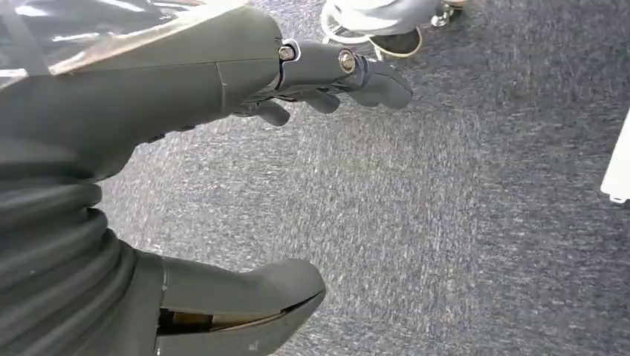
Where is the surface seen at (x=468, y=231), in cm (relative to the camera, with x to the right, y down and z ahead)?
(30.0, 10.5, 64.4)

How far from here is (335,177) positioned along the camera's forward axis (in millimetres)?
841

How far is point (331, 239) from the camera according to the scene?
0.776m

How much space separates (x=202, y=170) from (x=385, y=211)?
2.247 feet

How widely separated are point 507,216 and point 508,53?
1.336 ft

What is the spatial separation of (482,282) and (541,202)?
0.194 meters

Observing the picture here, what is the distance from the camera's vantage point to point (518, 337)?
54.1 cm

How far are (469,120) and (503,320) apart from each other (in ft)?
1.395

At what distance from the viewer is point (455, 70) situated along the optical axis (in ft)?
2.625

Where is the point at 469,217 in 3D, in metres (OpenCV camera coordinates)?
(0.306, 0.078, 0.654)

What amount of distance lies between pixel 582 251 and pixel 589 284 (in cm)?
5.5

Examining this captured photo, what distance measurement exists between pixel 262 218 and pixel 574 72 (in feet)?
2.692

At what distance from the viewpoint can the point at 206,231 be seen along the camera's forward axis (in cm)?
99.1

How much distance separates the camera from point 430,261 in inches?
25.73

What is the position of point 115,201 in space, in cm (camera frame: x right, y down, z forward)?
(-83.6, 8.7, 128.6)

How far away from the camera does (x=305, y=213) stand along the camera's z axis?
33.06 inches

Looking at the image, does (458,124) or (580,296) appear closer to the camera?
(580,296)

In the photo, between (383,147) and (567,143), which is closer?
(567,143)

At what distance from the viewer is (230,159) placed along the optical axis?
106.7 centimetres

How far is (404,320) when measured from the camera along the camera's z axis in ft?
2.077
